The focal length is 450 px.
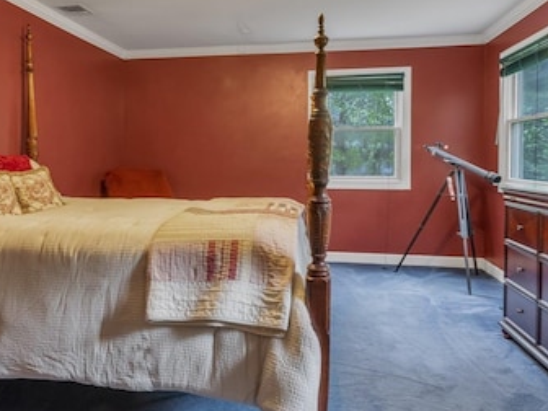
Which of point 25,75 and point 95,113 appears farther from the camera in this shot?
point 95,113

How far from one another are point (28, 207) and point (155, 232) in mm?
1160

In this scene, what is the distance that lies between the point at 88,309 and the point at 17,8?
2.67 meters

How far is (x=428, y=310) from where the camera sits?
3.56m

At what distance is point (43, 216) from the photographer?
7.37ft

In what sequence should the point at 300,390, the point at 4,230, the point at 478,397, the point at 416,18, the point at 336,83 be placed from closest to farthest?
the point at 300,390
the point at 4,230
the point at 478,397
the point at 416,18
the point at 336,83

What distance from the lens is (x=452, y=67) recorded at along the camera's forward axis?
4.65m

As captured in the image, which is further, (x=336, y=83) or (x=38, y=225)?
(x=336, y=83)

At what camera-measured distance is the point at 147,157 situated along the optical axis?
5.11m

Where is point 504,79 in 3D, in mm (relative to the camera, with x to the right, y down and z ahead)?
(2086, -1174, 4223)

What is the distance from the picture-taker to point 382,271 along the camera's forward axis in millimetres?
4702

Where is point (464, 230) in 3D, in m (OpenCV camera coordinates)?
(1.67, 0.20, 4.24)

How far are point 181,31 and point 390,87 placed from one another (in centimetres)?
223

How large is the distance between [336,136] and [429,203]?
3.89ft

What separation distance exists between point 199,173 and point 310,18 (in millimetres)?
2117

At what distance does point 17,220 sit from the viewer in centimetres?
204

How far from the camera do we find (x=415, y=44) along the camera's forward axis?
15.3 feet

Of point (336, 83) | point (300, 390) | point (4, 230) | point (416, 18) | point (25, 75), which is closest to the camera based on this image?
point (300, 390)

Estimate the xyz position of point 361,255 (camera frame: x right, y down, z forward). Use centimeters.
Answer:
(91, 50, 501)

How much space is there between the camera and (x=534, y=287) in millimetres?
2711

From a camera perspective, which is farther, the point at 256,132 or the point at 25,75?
the point at 256,132

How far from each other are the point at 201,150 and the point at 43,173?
95.4 inches

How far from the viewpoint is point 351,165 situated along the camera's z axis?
5015mm
